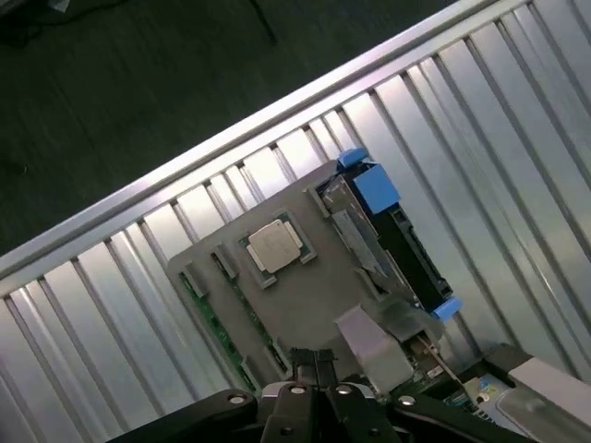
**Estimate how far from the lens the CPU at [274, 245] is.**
35.9 cm

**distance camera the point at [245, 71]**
121.7 cm

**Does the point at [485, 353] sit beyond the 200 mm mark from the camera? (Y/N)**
Y

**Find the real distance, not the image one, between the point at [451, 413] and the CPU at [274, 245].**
27.3 cm

